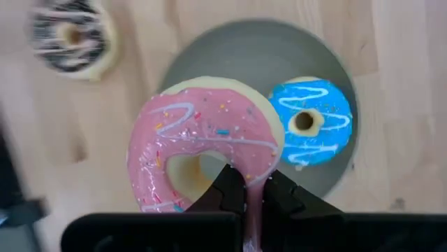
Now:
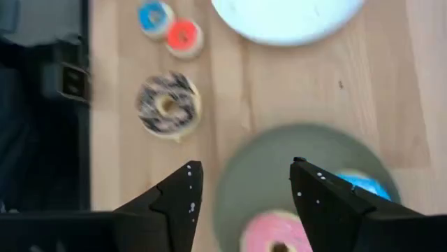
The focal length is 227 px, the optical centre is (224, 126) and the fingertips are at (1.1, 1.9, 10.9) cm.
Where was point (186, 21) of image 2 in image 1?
out of view
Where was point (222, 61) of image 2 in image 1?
out of view
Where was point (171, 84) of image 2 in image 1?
[66, 5]
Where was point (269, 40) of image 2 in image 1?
out of view
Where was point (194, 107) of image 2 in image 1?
[104, 31]
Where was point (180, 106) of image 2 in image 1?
[86, 33]
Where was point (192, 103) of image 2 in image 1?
[100, 27]
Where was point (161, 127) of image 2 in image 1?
[70, 64]
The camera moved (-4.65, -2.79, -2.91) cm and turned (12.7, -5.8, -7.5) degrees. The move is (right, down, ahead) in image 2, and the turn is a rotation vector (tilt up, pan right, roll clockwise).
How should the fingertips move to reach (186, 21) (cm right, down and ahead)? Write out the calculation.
In image 1: out of view, so can't triangulate
Estimated depth ≈ 28.6 cm
Right of the camera ≈ -4.8 cm
Down from the camera ≈ -13.4 cm
From the fingertips = (right, down, depth) - fingertips = (-4.8, -13.4, 28.6) - (1.1, 1.9, 10.9) = (-5.9, -15.3, 17.7) cm
If I closed now, would that point be between the fingertips? no
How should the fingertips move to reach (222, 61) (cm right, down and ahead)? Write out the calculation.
In image 1: out of view, so can't triangulate
Estimated depth ≈ 29.3 cm
Right of the camera = (x - centre x) × depth / focal length = (222 - 224) × 29.3 / 227 = -0.3 cm
Down from the camera = (y - centre y) × depth / focal length = (61 - 126) × 29.3 / 227 = -8.4 cm
From the fingertips = (right, down, depth) - fingertips = (-0.3, -8.4, 29.3) - (1.1, 1.9, 10.9) = (-1.4, -10.3, 18.4) cm
If I closed now, would that point be between the fingertips? no
